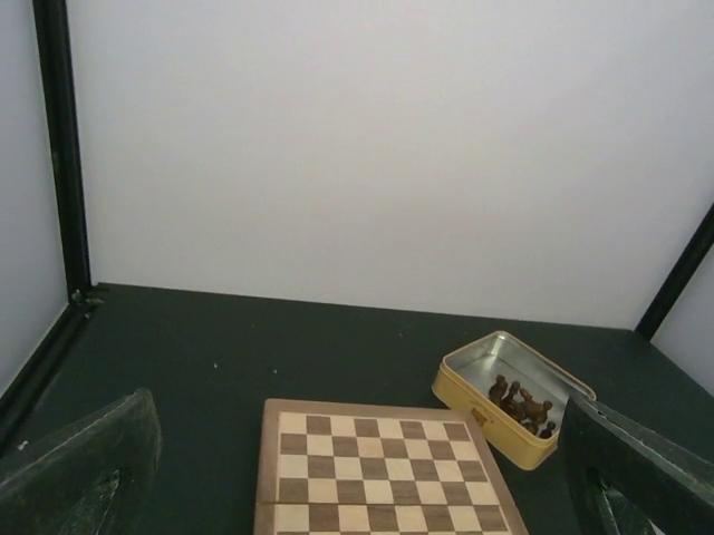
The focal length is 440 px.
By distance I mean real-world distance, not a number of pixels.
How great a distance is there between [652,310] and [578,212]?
35.9 cm

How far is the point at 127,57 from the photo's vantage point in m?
0.61

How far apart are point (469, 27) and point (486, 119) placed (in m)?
0.15

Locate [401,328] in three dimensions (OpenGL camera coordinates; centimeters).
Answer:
(7.8, -10.7, -81.0)

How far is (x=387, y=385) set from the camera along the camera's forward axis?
2.184 ft

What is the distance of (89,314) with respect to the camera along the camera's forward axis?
669 mm

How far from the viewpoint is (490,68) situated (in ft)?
2.27

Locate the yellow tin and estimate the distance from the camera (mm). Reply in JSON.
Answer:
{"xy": [491, 419], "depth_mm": 593}

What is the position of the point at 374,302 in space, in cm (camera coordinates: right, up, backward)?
(3.1, -6.4, -87.7)

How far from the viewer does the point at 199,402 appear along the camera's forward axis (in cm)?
55.9

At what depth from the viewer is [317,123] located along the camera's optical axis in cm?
69.2

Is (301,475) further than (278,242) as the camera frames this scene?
No

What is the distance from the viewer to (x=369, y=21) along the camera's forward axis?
633 millimetres

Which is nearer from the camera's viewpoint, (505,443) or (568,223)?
(505,443)

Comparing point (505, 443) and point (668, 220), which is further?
point (668, 220)

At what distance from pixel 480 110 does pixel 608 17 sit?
23.8 centimetres

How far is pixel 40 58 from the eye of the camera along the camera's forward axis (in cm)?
57.1

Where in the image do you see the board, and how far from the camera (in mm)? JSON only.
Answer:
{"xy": [379, 469], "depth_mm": 498}

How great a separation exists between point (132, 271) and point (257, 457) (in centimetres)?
43.6
